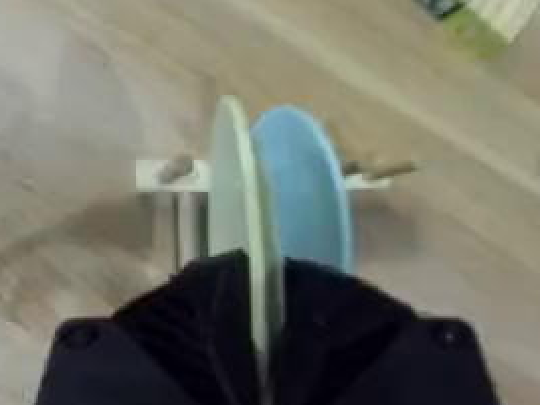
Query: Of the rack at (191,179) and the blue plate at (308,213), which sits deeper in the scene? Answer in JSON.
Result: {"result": "rack"}
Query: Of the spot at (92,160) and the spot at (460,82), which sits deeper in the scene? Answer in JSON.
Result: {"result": "spot at (460,82)"}
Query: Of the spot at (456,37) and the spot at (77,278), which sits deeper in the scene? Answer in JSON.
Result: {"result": "spot at (456,37)"}
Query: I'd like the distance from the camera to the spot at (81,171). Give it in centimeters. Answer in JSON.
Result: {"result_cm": 34.4}
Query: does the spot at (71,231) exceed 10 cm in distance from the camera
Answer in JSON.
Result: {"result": true}
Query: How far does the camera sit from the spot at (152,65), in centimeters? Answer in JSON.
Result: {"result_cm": 35.6}
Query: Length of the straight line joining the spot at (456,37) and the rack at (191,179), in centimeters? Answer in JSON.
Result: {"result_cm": 16.9}
